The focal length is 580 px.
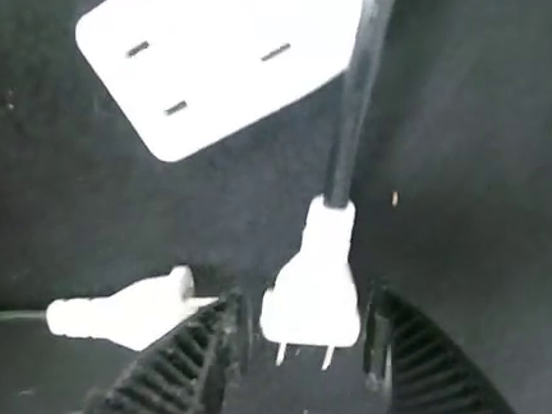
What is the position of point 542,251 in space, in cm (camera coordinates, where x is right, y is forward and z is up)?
(6.5, 13.9, -1.1)

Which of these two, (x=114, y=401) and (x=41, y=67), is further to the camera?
(x=41, y=67)

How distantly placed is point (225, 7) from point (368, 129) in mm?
44

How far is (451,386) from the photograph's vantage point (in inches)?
3.81

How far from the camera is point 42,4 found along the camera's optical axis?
12.1cm

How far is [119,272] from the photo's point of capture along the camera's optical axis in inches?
5.98

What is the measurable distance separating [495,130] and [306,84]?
47 mm

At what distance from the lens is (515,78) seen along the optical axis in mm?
121

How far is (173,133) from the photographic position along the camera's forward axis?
11.2cm

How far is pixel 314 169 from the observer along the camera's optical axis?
0.134 meters

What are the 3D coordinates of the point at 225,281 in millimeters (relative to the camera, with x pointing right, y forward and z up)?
(-13, 151, -20)

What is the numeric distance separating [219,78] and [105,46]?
2.1 centimetres

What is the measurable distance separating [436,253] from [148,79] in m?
0.079

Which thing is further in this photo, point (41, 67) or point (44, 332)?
point (44, 332)

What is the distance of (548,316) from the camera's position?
14.8 cm

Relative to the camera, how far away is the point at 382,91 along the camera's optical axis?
124 millimetres

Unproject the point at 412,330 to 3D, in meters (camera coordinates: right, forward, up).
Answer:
(0.027, 0.113, -0.024)

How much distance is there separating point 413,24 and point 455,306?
7.2cm

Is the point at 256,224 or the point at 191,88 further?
the point at 256,224

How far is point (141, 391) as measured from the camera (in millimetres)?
96

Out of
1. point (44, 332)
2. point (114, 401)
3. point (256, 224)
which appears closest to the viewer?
point (114, 401)

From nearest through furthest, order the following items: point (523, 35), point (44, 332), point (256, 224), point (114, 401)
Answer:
point (114, 401) → point (523, 35) → point (256, 224) → point (44, 332)

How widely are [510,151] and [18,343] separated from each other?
0.140 metres
